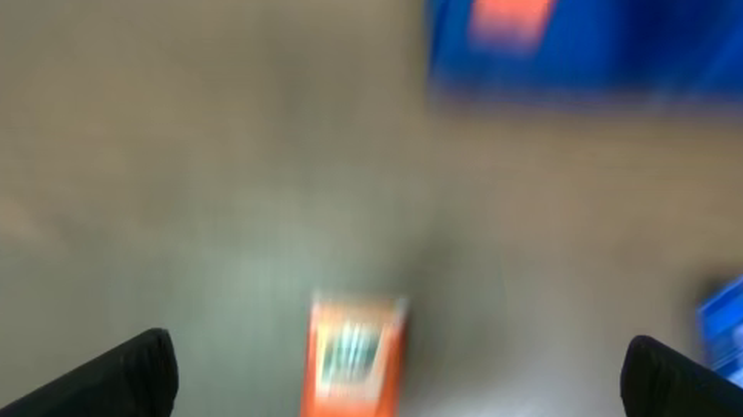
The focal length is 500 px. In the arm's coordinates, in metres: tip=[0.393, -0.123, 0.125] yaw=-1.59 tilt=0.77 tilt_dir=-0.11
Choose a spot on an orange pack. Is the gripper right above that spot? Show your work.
Orange pack: at (503, 11)
Going straight down, the gripper lands at: (379, 348)
Offset right in the picture ≈ 0.055 m
Offset up in the picture ≈ 0.161 m
Picture right, in the arm's axes = (cos(yaw), sin(yaw)) = (cos(-1.59), sin(-1.59)) = (-0.019, -1.000)
Picture up, in the arm's axes = (-sin(yaw), cos(yaw)) = (1.000, -0.019)
Move = offset right × picture right + offset up × picture up = 0.055 × (-0.019, -1.000) + 0.161 × (1.000, -0.019) = (0.160, -0.058) m
Goal = tip + move = (0.393, -0.123) + (0.160, -0.058) = (0.553, -0.181) m
Length of the move = √(0.160² + (-0.058)²) = 0.170 m
Lined up (within 0.02 m)? 0.170 ≥ 0.02, so no
